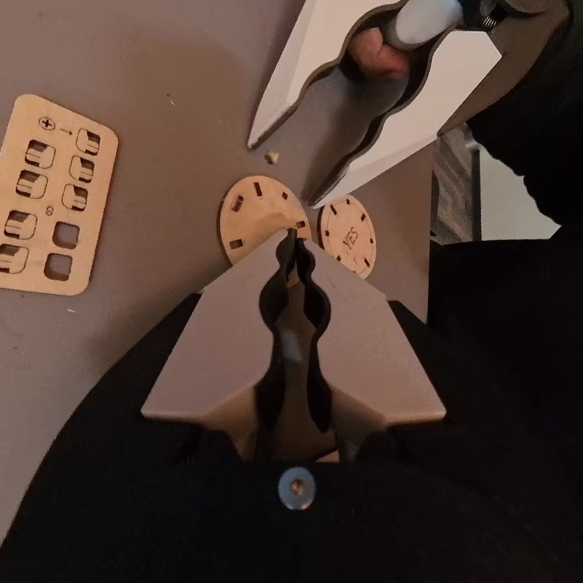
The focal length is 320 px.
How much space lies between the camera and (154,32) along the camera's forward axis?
0.375ft

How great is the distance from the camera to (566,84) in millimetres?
222

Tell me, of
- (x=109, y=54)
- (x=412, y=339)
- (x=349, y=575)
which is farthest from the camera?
(x=109, y=54)

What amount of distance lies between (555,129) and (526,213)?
8.249 ft

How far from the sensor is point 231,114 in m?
0.135

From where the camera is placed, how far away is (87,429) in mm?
65

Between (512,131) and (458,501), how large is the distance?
12.49 inches

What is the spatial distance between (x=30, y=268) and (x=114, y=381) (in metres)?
0.041

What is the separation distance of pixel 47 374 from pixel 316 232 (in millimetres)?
124

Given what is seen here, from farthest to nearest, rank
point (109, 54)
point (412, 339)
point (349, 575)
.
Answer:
point (109, 54)
point (412, 339)
point (349, 575)

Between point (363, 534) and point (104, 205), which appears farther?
point (104, 205)

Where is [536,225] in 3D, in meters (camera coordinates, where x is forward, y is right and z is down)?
(2.111, 1.696, -0.465)

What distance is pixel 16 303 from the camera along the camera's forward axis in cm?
8.6

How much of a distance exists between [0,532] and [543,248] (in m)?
0.316

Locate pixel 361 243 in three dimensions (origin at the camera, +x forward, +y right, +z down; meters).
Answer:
(0.191, 0.043, -0.030)

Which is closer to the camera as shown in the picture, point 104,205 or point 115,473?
point 115,473

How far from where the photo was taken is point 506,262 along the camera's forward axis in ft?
0.798

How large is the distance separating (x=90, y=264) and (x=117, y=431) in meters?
0.053

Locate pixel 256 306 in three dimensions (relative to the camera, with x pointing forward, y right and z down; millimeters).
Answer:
(93, -10, 4)

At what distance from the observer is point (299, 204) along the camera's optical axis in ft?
0.516

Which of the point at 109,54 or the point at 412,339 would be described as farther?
the point at 109,54

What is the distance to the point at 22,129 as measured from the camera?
0.086 m

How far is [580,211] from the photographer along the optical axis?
0.237 meters
